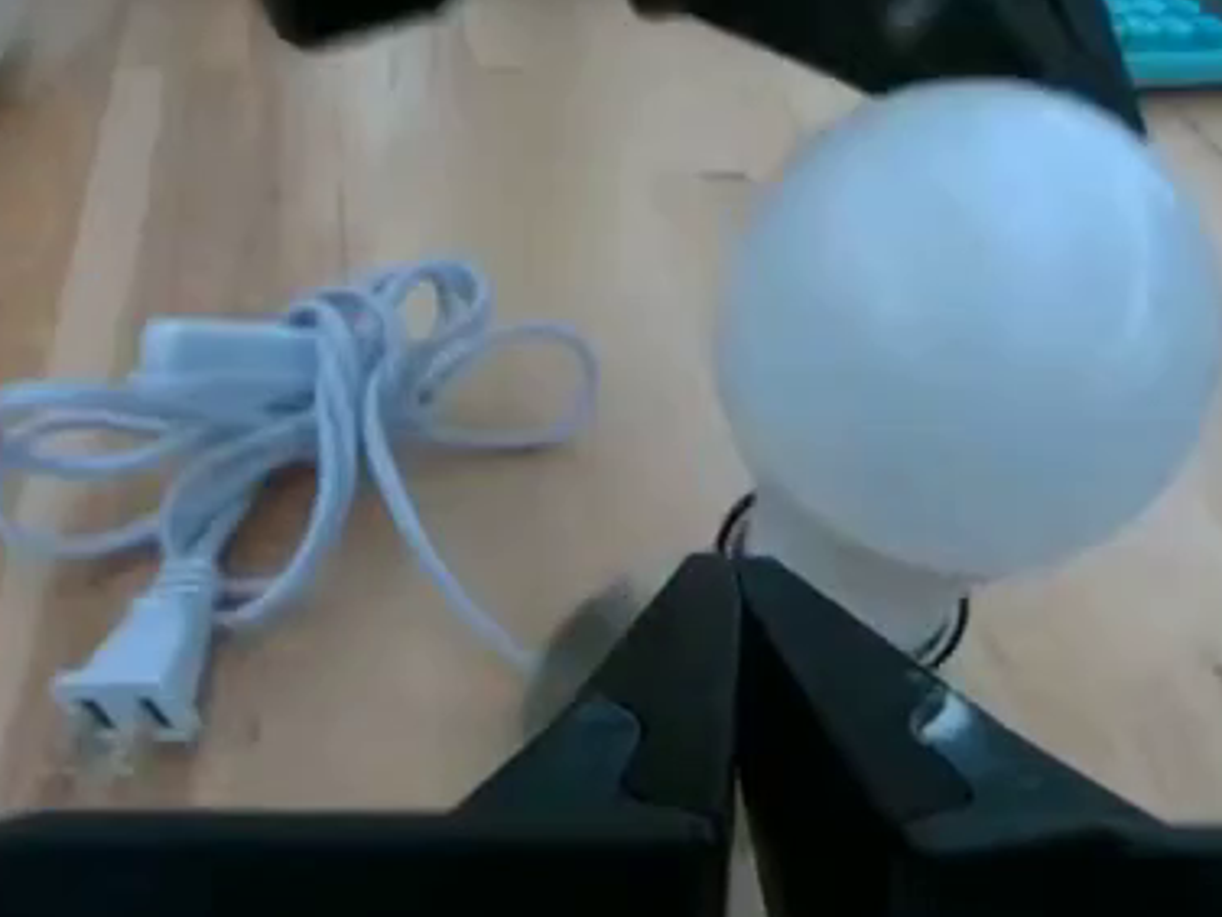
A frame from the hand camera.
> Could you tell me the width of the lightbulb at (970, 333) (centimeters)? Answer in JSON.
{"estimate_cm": 6.1}
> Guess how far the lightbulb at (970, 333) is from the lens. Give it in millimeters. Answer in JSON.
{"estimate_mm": 117}
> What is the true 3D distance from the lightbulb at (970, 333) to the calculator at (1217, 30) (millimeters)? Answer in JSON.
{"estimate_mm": 446}
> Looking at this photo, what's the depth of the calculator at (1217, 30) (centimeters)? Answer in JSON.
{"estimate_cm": 46.9}
